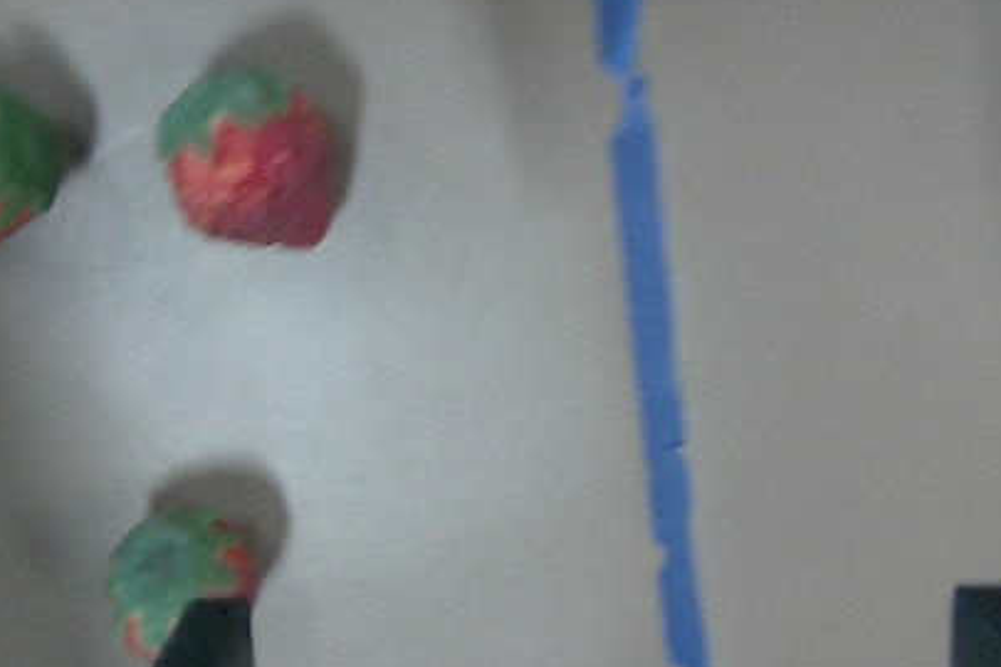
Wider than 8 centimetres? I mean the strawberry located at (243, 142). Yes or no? No
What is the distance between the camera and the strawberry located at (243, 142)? About 21.0 centimetres
